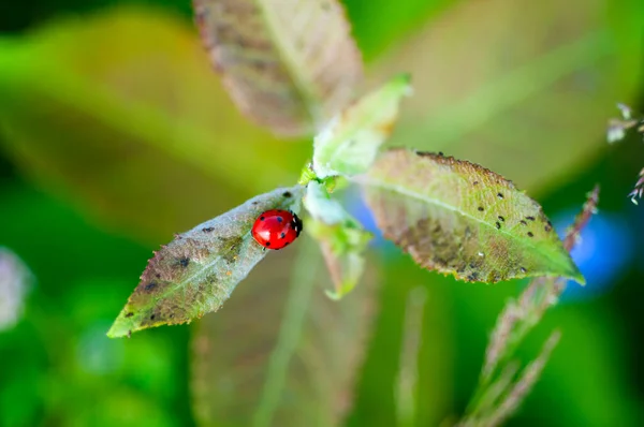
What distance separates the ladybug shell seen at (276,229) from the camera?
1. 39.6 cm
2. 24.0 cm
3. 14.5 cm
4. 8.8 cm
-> 3
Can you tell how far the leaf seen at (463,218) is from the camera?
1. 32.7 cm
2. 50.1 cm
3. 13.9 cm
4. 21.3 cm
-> 3
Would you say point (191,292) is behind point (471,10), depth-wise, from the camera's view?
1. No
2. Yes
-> 1
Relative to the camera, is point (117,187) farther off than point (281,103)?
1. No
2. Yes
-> 2
